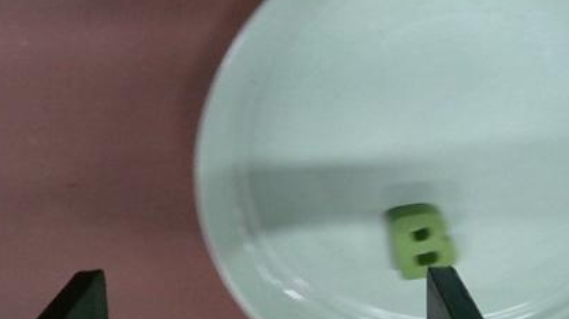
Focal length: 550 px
<question>Pushing the mint green plate at pixel (x=506, y=63) from its right side in the image, would it travel toward the edge or the middle of the photo?</question>
<answer>the middle</answer>
<question>Which image direction, right or left, takes a centred tool away from the mint green plate at pixel (x=506, y=63)?</question>
<answer>left</answer>
